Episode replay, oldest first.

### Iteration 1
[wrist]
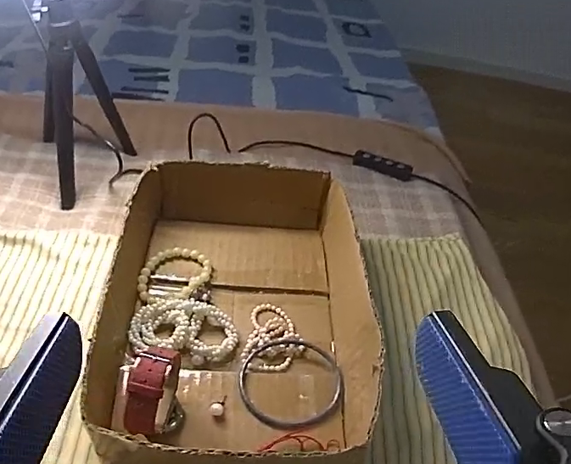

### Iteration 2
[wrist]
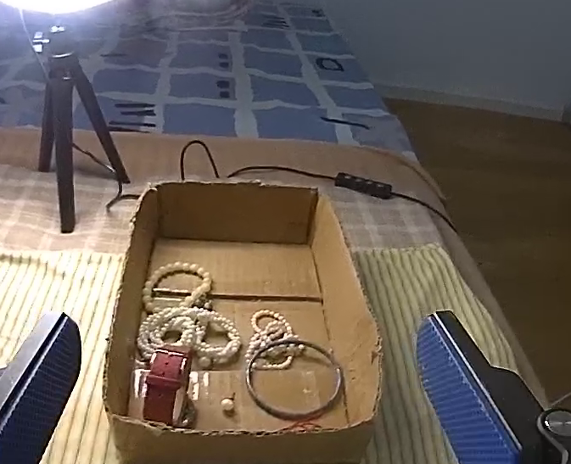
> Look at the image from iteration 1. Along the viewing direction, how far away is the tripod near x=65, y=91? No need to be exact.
45 cm
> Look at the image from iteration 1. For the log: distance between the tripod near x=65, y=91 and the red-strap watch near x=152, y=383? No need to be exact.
30 cm
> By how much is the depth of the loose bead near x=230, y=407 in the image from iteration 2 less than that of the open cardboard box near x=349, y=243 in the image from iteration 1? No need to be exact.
6 cm
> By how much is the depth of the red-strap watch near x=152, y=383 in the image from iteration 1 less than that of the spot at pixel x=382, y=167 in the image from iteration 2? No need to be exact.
42 cm
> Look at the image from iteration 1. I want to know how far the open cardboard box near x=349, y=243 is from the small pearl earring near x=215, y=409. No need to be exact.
16 cm
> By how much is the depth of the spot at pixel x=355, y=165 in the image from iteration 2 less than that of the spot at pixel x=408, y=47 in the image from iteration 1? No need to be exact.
104 cm
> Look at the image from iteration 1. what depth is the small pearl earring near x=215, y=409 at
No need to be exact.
33 cm
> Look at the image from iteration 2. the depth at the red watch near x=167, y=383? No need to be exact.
30 cm
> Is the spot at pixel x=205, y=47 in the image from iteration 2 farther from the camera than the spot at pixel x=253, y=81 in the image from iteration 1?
yes
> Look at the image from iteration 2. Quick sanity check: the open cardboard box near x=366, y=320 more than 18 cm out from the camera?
yes
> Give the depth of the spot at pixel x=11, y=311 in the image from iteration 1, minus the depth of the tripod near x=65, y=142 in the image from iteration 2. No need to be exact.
-11 cm
